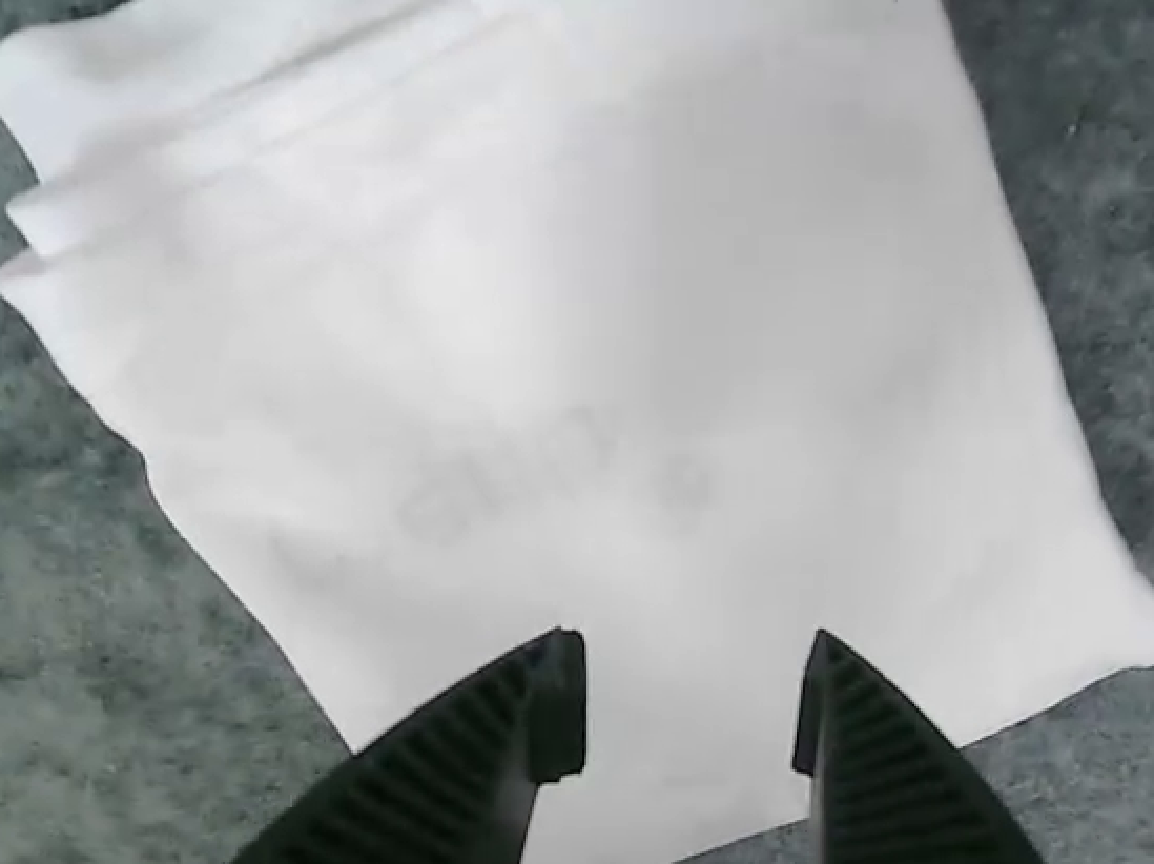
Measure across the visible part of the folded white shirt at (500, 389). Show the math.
Real size ≈ 15.5 cm
Opposite edges: (169, 517), (1003, 197)
Size in pixels = sqrt((1003 - 169)^2 + (517 - 197)^2) = 893 px
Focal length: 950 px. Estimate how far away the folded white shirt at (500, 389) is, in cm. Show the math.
Depth = focal length * real size / size in pixels = 950 * 15.5 / 893 = 16.5 cm
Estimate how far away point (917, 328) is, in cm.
16.2
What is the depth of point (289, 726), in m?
0.193
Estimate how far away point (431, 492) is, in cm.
17.4
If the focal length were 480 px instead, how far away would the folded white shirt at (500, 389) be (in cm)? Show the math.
Depth = focal length * real size / size in pixels = 480 * 15.5 / 893 = 8.3 cm
